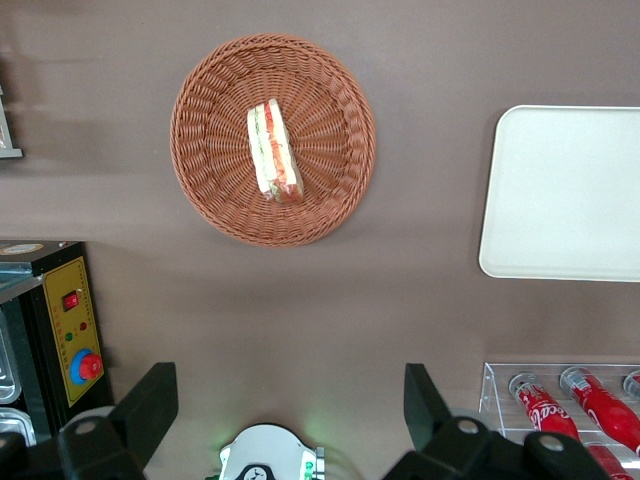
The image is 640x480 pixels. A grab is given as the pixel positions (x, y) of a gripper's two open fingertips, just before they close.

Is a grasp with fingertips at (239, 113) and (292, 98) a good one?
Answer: No

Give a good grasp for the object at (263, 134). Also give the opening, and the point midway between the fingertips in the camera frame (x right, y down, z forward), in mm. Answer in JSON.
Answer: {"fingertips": [[242, 177], [307, 156]], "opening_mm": 90, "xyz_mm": [-62, -102, 504]}

